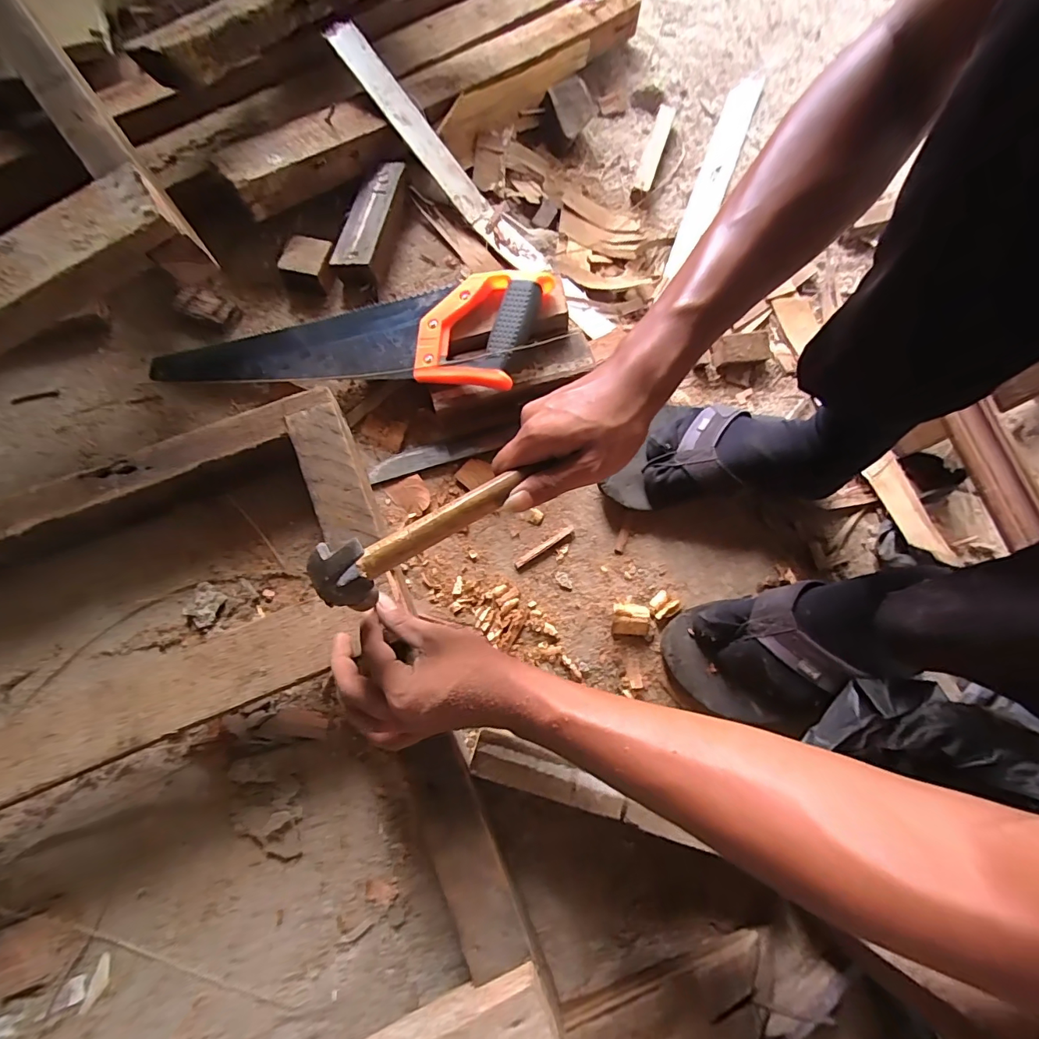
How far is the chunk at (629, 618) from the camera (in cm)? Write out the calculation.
Endpoints: (611, 622), (653, 622)
Physical size ≈ 4.1 cm
Size in pixels = 653 − 611 = 42 px
Focal length ≈ 470 px
Depth = focal length × physical size / size in pixels = 470 × 4.1 / 42 = 45.9 cm
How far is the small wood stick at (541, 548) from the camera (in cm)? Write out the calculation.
Endpoints: (514, 567), (574, 530)
Physical size ≈ 7.2 cm
Size in pixels = √((574 − 514)² + (567 − 530)²) = 70 px
Depth = focal length × physical size / size in pixels = 470 × 7.2 / 70 = 48.3 cm
